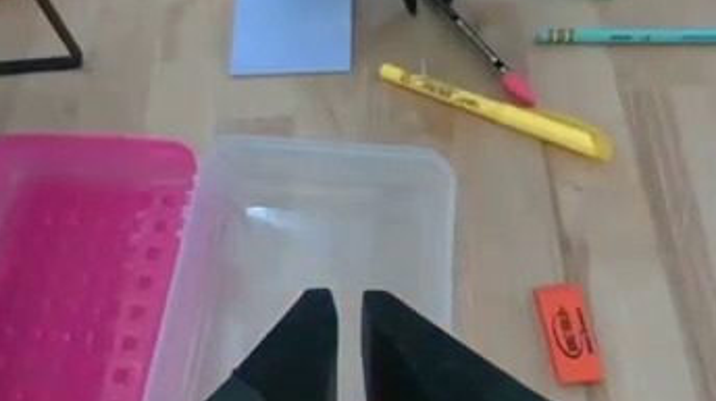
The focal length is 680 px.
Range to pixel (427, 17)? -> about 17 inches
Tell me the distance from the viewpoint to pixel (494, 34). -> about 17 inches
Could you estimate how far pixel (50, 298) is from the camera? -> about 14 inches
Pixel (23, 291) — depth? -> about 14 inches
